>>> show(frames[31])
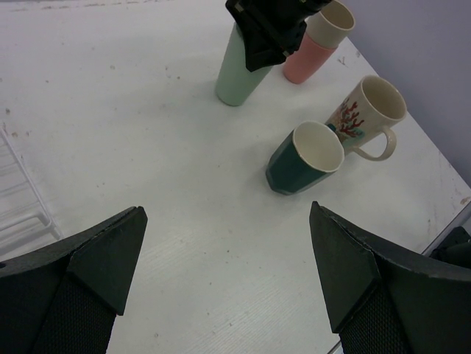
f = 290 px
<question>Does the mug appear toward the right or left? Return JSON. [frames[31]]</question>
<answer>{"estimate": "right"}</answer>
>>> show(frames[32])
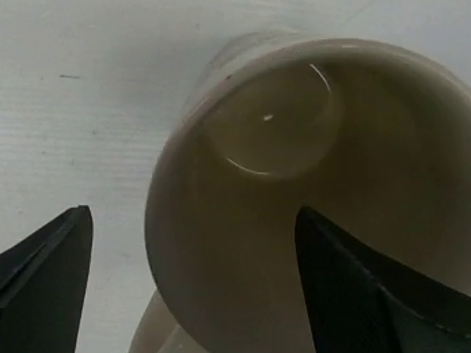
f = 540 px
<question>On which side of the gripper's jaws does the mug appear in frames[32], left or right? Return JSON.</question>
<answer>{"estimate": "right"}</answer>
